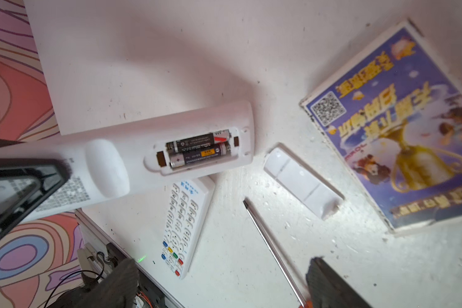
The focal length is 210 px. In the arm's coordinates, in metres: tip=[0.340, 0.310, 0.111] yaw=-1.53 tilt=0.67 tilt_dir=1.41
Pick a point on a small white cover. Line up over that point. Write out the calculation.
Small white cover: at (302, 182)
Spot straight below the gripper: (293, 185)
Error right in the image ~ 0.007 m
Error up in the image ~ 0.005 m
Image right, in the arm's axes = (cos(yaw), sin(yaw)) = (cos(-1.53), sin(-1.53)) = (0.041, -0.999)
Image up, in the arm's axes = (-sin(yaw), cos(yaw)) = (0.999, 0.041)
Move = error right * image right + error up * image up = 0.007 * (0.041, -0.999) + 0.005 * (0.999, 0.041) = (0.005, -0.007) m
Goal = tip + move = (0.340, 0.310) + (0.005, -0.007) = (0.345, 0.303) m
Distance to move = sqrt(0.005**2 + (-0.007)**2) = 0.009 m
Lined up before moving (within 0.02 m)? 0.009 < 0.02, so yes
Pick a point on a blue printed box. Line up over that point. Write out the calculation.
Blue printed box: at (412, 134)
Spot straight below the gripper: (293, 185)
Error right in the image ~ 0.059 m
Error up in the image ~ 0.053 m
Image right, in the arm's axes = (cos(yaw), sin(yaw)) = (cos(-1.53), sin(-1.53)) = (0.041, -0.999)
Image up, in the arm's axes = (-sin(yaw), cos(yaw)) = (0.999, 0.041)
Move = error right * image right + error up * image up = 0.059 * (0.041, -0.999) + 0.053 * (0.999, 0.041) = (0.055, -0.057) m
Goal = tip + move = (0.340, 0.310) + (0.055, -0.057) = (0.395, 0.253) m
Distance to move = sqrt(0.055**2 + (-0.057)**2) = 0.079 m
Lined up before moving (within 0.02 m)? 0.079 >= 0.02, so no
